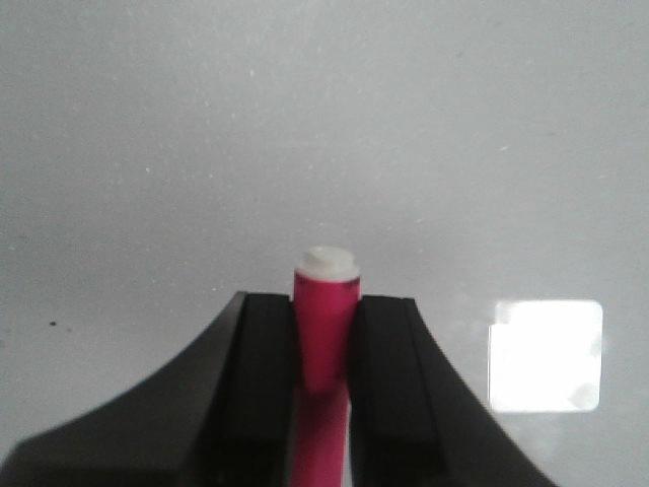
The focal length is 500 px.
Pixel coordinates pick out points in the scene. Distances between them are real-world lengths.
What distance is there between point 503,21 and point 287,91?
0.07 m

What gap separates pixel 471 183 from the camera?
16.6 cm

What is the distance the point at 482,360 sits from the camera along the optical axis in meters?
0.17

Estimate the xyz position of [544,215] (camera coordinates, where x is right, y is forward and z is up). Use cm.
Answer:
(7.4, 17.0, 0.2)

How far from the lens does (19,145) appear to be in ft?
0.53

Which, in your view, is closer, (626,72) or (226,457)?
(226,457)

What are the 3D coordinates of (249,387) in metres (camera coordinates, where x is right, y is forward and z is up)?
(-0.012, 0.082, -0.027)

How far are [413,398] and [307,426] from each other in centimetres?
4.1

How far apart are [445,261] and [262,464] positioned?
4.38 inches

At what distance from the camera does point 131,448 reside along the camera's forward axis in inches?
2.46

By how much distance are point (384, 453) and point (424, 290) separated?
0.331ft

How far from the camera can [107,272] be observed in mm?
167

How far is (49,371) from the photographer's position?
17.0 cm

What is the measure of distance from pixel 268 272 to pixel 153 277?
0.04m

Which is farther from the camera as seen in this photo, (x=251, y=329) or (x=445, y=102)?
(x=445, y=102)

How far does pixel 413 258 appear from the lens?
0.17 meters

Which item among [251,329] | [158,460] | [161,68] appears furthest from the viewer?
[161,68]

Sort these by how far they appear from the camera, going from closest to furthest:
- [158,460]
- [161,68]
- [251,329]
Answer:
[158,460] → [251,329] → [161,68]

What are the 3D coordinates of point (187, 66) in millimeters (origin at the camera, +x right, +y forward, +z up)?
(-43, 157, 48)

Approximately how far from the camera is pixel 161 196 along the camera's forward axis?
16.3 cm

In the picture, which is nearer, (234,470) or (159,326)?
(234,470)

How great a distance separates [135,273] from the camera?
167 millimetres

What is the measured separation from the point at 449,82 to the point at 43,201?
137 millimetres
